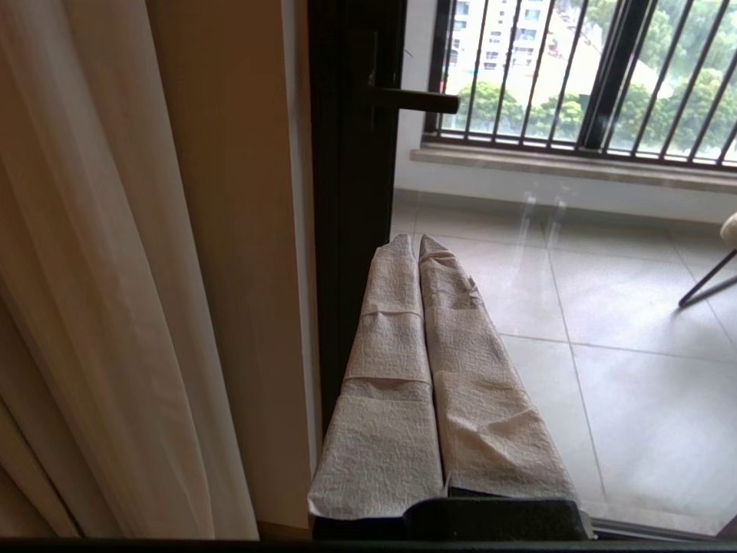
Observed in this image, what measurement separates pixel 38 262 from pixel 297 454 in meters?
0.561

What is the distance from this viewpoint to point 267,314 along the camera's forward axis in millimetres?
692

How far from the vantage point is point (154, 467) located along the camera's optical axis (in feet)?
2.334

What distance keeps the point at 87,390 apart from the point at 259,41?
46.6 cm

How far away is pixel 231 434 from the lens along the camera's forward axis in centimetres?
76.8

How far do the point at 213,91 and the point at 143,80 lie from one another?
0.259 feet

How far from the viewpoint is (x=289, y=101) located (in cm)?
51.7

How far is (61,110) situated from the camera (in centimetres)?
42.6

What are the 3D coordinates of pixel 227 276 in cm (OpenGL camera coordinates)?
(-18.5, -0.2, -66.1)

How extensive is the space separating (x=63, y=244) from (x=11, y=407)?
0.946 feet

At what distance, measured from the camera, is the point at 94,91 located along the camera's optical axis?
44.3 centimetres

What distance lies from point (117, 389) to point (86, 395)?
5.5cm

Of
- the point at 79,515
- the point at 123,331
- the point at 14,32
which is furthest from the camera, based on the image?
the point at 79,515

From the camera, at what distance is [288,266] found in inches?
25.08

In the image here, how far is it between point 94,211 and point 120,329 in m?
0.147

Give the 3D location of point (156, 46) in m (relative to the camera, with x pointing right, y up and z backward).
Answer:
(-0.209, 0.227, -0.501)

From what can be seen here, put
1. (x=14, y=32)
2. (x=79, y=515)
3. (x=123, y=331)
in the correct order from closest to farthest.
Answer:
(x=14, y=32)
(x=123, y=331)
(x=79, y=515)

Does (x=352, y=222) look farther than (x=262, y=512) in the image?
No

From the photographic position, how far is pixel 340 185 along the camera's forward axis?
66.6 centimetres

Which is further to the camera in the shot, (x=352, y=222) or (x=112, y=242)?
(x=352, y=222)

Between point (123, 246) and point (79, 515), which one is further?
point (79, 515)

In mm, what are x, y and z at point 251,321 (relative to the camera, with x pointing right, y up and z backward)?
(-164, -65, -704)

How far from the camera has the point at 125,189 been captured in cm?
49.5
